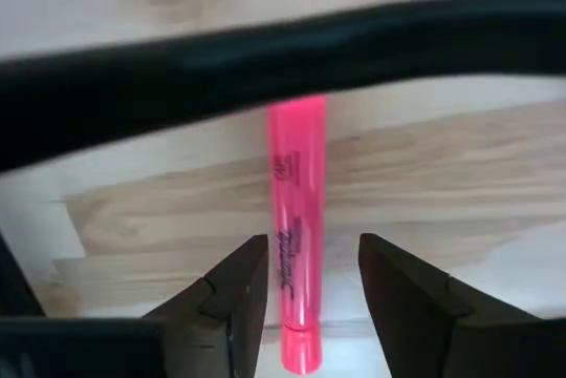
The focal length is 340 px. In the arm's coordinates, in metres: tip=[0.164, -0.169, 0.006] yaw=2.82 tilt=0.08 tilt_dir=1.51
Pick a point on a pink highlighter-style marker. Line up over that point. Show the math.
Pink highlighter-style marker: at (295, 252)
Going straight down, the gripper lands at: (315, 240)
Error right in the picture ~ -0.007 m
Error up in the picture ~ -0.004 m
Picture right, in the arm's axes = (cos(yaw), sin(yaw)) = (cos(2.82), sin(2.82)) = (-0.949, 0.316)
Picture up, in the arm's axes = (-sin(yaw), cos(yaw)) = (-0.316, -0.949)
Move = error right * picture right + error up * picture up = -0.007 * (-0.949, 0.316) + (-0.004) * (-0.316, -0.949) = (0.008, 0.002) m
New position = tip + move = (0.164, -0.169) + (0.008, 0.002) = (0.172, -0.167) m
Distance to move = sqrt(0.008**2 + 0.002**2) = 0.008 m
Lined up before the move (within 0.02 m)? 0.008 < 0.02, so yes
